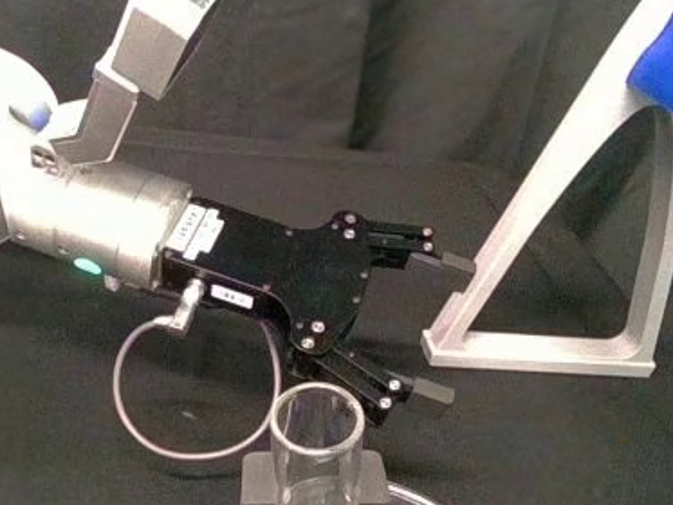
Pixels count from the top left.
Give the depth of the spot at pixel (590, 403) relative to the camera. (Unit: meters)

0.505 meters.

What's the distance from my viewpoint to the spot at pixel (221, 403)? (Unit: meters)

0.423 meters.

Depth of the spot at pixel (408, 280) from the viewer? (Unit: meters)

0.585 meters.

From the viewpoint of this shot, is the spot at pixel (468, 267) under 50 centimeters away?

Yep.

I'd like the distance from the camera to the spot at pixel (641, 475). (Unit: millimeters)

455 millimeters.

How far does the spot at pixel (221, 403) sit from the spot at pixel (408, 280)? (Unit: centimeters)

21.6 centimeters.

